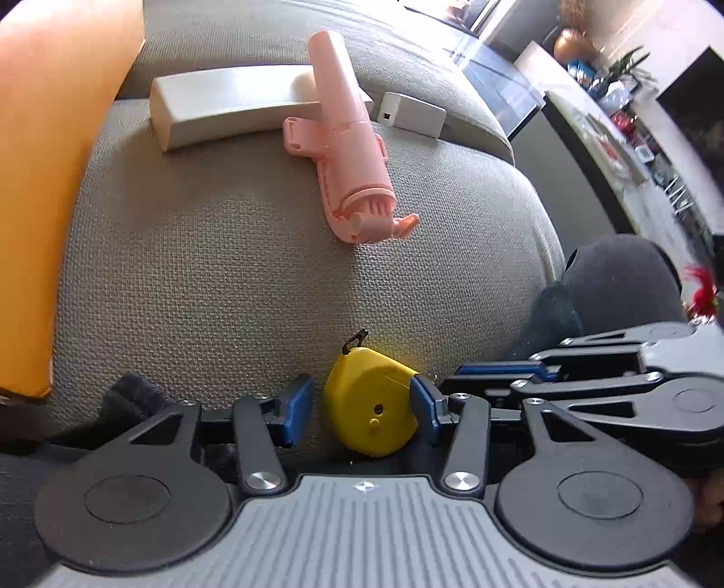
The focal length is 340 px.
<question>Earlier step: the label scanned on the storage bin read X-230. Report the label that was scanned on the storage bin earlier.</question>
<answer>The label scanned on the storage bin was X-230.</answer>
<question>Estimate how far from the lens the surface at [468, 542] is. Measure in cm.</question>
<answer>4 cm</answer>
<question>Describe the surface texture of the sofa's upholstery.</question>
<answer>Woven, finely textured fabric</answer>
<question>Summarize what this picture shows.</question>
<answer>A gripper is closing around a small yellow object on a grey sofa, with a pink gadget, two white items and an orange object nearby and a cluttered counter in the background.</answer>
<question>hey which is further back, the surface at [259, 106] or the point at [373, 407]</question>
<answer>the surface at [259, 106]</answer>
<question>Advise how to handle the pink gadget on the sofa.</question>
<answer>Grip it gently around its cylindrical body and avoid pulling on the small protruding parts.</answer>
